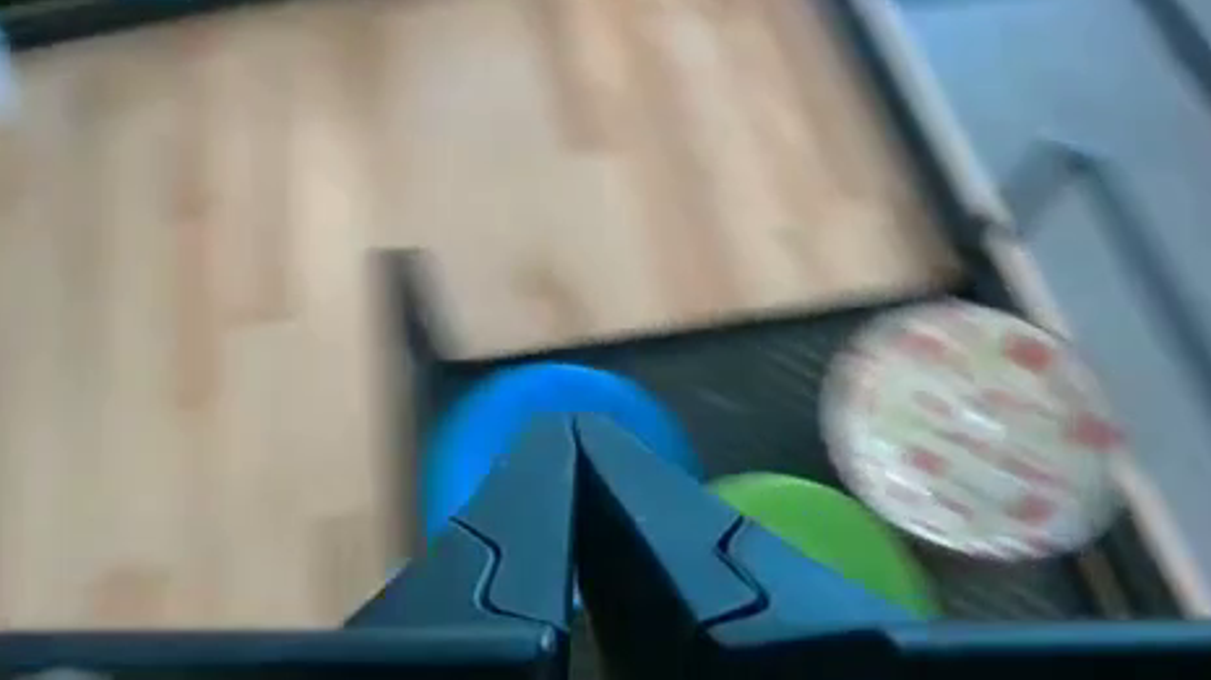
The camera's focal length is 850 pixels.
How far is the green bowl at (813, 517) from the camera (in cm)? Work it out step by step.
Physical span ≈ 11.0 cm
Opposite edges: (737, 474), (931, 585)
Span in pixels = √((931 − 737)² + (585 − 474)²) = 224 px
Distance from the camera = focal length × physical span / span in pixels = 850 × 11.0 / 224 = 41.7 cm
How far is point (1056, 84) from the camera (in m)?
1.58
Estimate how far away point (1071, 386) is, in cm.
41.4
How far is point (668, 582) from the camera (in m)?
0.07
